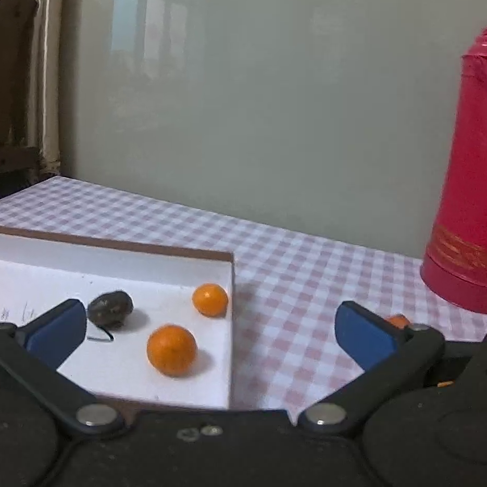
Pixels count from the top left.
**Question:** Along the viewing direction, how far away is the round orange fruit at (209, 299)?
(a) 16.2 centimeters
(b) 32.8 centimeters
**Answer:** b

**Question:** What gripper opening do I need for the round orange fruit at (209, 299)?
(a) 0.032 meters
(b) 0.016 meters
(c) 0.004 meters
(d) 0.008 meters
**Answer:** a

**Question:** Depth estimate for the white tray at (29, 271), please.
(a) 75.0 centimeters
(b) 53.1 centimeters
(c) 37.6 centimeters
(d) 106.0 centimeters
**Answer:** c

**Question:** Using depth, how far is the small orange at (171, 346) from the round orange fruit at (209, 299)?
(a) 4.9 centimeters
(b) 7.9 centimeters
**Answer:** b

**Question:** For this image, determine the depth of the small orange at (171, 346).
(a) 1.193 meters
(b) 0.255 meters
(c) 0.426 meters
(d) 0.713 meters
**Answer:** b

